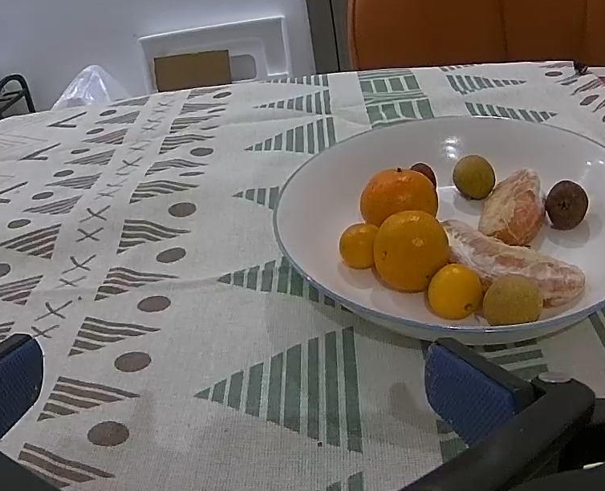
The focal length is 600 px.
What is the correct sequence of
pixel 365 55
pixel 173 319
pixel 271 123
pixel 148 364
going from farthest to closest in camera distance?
1. pixel 365 55
2. pixel 271 123
3. pixel 173 319
4. pixel 148 364

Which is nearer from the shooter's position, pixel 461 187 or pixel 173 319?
pixel 173 319

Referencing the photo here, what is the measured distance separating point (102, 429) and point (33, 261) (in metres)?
0.175

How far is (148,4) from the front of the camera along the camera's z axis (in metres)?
1.754

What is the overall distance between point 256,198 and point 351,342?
0.154 meters

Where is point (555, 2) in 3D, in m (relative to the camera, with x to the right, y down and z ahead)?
(0.388, -0.350, 0.787)

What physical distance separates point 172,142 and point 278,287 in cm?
23.9

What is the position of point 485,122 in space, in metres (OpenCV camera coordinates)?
(0.125, -0.081, 0.387)

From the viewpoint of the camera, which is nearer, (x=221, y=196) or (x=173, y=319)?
(x=173, y=319)

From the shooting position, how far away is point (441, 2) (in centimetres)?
78.5

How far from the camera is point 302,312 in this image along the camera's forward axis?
12.14 inches

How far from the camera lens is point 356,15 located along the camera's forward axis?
2.459ft

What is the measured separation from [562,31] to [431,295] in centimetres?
70.1

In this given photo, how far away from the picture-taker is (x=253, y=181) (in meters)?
0.429

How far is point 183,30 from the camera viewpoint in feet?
5.874

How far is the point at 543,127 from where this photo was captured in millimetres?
366

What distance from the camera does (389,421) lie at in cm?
24.6

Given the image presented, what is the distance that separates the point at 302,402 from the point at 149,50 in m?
1.756

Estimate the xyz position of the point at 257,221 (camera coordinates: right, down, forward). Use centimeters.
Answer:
(-2.9, -1.6, 38.7)

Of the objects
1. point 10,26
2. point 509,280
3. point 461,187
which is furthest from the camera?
point 10,26

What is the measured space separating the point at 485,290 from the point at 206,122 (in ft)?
1.127

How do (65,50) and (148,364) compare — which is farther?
(65,50)

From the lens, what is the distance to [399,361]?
0.275 meters
